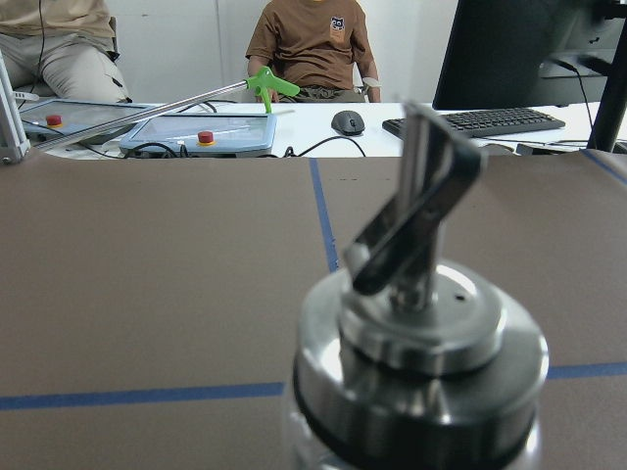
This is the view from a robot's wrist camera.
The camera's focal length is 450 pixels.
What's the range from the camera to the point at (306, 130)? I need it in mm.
1066
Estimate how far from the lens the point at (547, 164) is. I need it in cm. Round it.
63
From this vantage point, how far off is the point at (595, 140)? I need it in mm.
753
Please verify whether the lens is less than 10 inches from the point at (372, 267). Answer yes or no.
yes
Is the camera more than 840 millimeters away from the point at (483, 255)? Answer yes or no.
no
